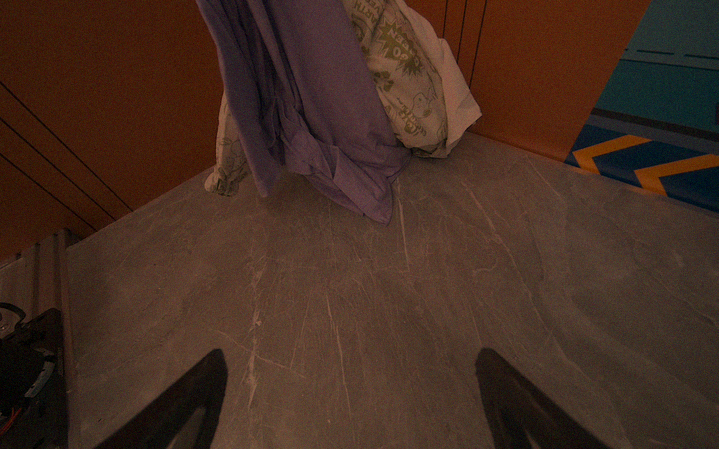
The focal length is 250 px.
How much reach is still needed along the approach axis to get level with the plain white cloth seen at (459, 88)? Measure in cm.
Approximately 34.3 centimeters.
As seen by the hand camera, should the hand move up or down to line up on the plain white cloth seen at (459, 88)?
Up.
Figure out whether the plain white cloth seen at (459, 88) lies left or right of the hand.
Right.
